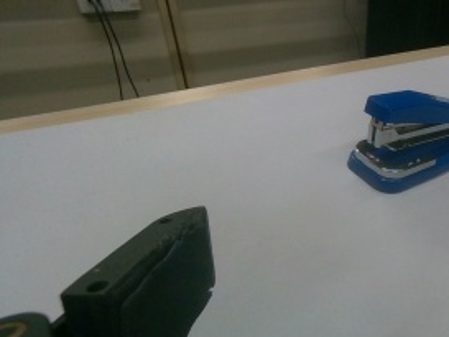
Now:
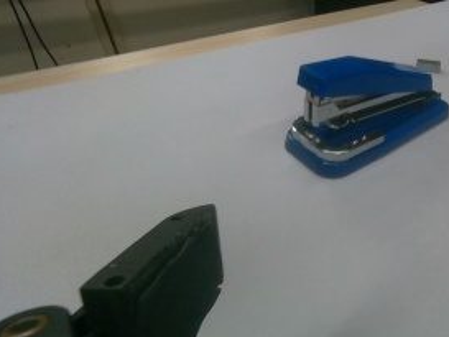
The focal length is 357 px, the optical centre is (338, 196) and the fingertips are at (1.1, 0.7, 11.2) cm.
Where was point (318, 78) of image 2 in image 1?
[383, 107]
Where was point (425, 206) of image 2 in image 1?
out of view
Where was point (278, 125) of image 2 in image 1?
[339, 149]
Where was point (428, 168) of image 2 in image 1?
out of view
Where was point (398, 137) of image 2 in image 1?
out of view
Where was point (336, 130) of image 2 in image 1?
[394, 152]
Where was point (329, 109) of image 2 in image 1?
[390, 133]
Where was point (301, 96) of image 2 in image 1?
[367, 122]
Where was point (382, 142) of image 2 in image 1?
[434, 164]
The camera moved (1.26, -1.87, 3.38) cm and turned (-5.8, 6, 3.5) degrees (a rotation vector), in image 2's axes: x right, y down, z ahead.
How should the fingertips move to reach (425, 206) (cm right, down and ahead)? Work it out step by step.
Same point in image 1: out of view, so can't triangulate
Depth ≈ 21.3 cm
Right of the camera = (x - centre x) · depth / focal length = (425 - 338) · 21.3 / 357 = 5.2 cm
Down from the camera = (y - centre y) · depth / focal length = (206 - 196) · 21.3 / 357 = 0.6 cm
From the fingertips = (right, down, depth) - fingertips = (5.2, 0.6, 21.3) - (1.1, 0.7, 11.2) = (4.1, -0.1, 10.1) cm
Between the fingers? no
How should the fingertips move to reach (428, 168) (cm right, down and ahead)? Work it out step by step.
Same point in image 1: out of view, so can't triangulate
Depth ≈ 24.1 cm
Right of the camera = (x - centre x) · depth / focal length = (428 - 338) · 24.1 / 357 = 6.1 cm
Down from the camera = (y - centre y) · depth / focal length = (168 - 196) · 24.1 / 357 = -1.9 cm
From the fingertips = (right, down, depth) - fingertips = (6.1, -1.9, 24.1) - (1.1, 0.7, 11.2) = (5.0, -2.6, 12.9) cm
Between the fingers? no
